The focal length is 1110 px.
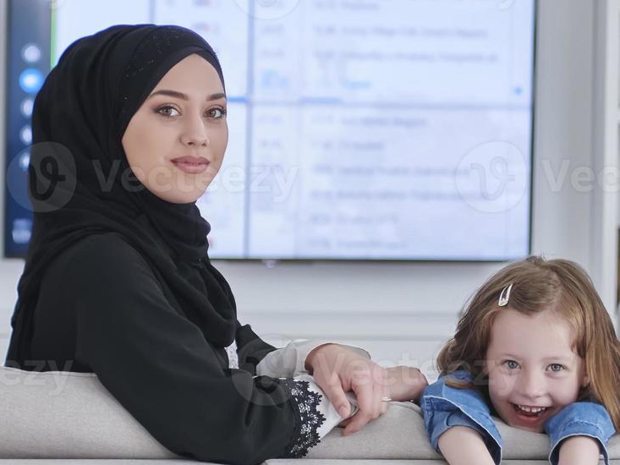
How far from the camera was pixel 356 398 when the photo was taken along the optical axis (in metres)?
1.33

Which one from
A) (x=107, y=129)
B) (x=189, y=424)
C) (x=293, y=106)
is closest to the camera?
(x=189, y=424)

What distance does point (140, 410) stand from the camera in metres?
1.22

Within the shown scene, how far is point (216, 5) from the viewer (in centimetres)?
401

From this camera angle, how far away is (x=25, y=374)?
49.6 inches

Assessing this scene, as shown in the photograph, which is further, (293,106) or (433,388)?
(293,106)

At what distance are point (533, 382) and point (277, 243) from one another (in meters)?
2.78

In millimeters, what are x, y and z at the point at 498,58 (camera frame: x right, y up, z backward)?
(702, 647, -4101)

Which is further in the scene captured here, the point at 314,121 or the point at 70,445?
the point at 314,121

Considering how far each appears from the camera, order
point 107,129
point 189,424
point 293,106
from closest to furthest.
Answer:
point 189,424 < point 107,129 < point 293,106

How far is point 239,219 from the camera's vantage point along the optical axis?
4055mm

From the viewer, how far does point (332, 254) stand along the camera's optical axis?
4.12 m

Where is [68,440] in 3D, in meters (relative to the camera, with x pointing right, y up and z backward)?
(-0.27, -0.23, -1.23)

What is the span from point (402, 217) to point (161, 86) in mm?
2620

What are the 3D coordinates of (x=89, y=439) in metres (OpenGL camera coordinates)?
(-0.24, -0.23, -1.23)

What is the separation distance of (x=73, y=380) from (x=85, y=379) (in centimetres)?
1

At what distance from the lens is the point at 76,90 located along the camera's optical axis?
1.61 meters

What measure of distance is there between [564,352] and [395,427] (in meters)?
0.22

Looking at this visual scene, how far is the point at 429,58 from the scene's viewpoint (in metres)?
4.08

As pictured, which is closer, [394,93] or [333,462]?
[333,462]

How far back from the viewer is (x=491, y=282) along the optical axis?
57.3 inches

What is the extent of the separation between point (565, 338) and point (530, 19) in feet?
9.70

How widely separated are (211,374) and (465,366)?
0.37m
